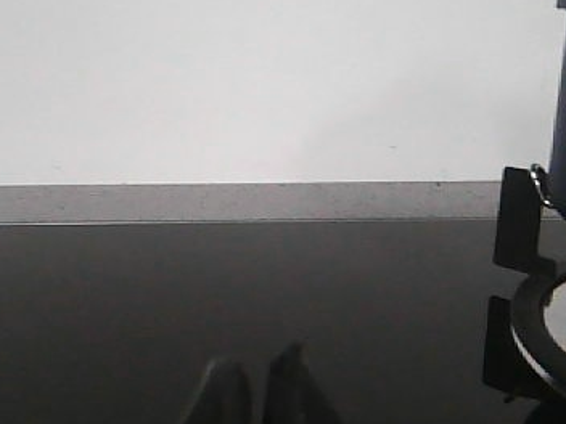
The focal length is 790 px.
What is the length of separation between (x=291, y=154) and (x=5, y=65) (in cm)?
20.6

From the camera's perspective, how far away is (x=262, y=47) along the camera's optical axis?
0.538 meters

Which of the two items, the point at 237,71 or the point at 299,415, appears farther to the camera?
the point at 237,71

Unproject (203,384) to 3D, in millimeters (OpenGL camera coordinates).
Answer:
(-11, -23, -105)

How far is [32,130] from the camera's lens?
55.0cm

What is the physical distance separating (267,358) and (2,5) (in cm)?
32.4

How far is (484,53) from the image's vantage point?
0.547 m

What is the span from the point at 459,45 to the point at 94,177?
27.1 cm

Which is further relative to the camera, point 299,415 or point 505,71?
point 505,71

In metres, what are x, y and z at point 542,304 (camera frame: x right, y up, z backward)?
(0.115, -0.041, -0.359)

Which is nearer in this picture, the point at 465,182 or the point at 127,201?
the point at 127,201

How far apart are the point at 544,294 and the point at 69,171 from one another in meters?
0.340

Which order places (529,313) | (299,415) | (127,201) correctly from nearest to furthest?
(299,415) < (529,313) < (127,201)

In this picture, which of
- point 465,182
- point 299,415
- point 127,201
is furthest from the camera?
point 465,182

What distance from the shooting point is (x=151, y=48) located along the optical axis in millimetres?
535

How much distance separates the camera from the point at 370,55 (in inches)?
21.40

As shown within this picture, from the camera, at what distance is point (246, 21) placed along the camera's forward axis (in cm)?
53.2

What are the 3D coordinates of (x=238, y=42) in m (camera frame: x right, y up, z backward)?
(-0.030, 0.116, -0.536)

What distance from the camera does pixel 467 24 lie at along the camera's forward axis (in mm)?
539

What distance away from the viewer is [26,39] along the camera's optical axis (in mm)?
528

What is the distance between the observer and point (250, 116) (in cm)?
55.4

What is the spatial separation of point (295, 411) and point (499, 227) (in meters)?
0.315

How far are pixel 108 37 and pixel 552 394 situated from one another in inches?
14.30
